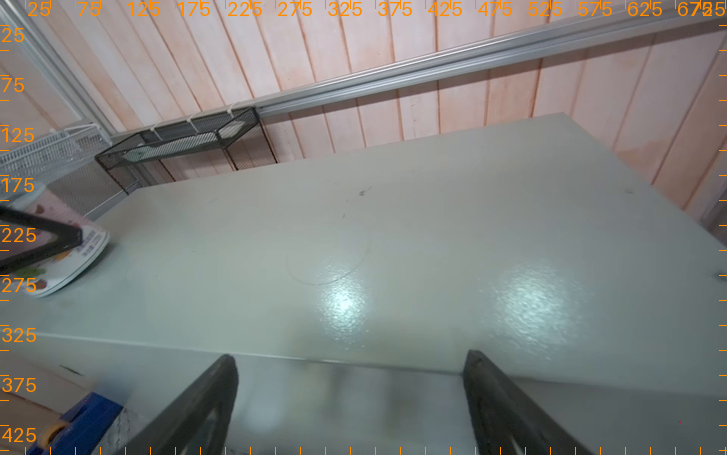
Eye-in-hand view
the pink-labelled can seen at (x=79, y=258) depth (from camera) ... 236 mm
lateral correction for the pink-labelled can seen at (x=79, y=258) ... Left
